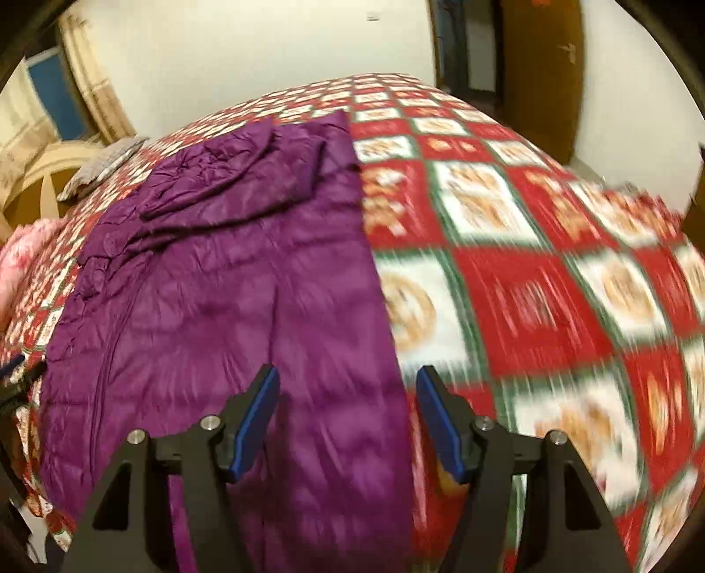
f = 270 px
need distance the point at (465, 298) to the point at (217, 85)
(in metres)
2.338 metres.

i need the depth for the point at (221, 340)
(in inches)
5.6 inches.

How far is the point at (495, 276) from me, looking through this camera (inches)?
6.2 inches.

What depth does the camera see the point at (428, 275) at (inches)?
6.6 inches.

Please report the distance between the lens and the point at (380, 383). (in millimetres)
124 millimetres.

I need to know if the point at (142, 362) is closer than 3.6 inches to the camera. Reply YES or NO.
NO.

